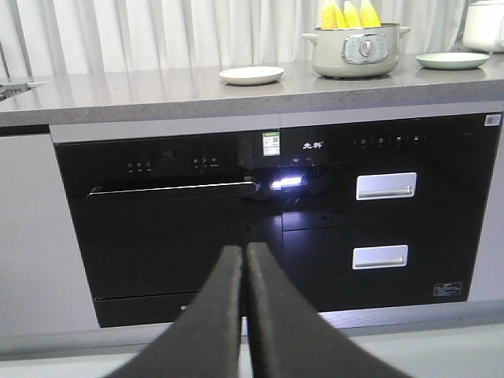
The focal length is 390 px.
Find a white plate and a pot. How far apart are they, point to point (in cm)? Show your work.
White plate: at (426, 59), depth ≈ 117.5 cm
Pot: at (356, 51), depth ≈ 103.3 cm
Gap across the image ≈ 25.1 cm
Depth gap = 117.5 − 103.3 = 14.2 cm
Straight-line distance = √(gap across the image² + depth gap²) = √(25.1² + 14.2²) = 28.8 cm
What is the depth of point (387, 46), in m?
1.038
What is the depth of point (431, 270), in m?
1.215
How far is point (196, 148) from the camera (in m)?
1.030
